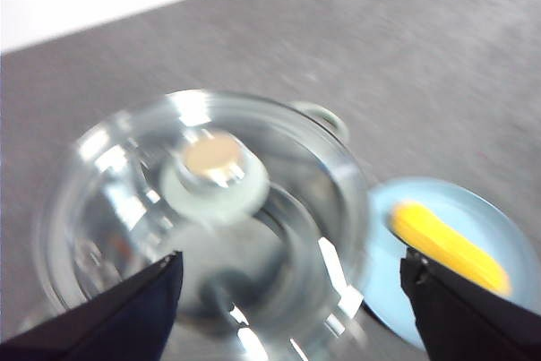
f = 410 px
Prompt: Which of the gripper's sides, left or right, faces away from the yellow corn from the wrist camera's view?
Response: left

Prompt: A curtain drawn sideways across the camera's view hides the yellow corn sooner than the lid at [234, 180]. Was it drawn from the right or left?
Response: right

Prompt: Switching sharp focus from the lid to the yellow corn, should the focus distance move farther or nearer?
Response: farther

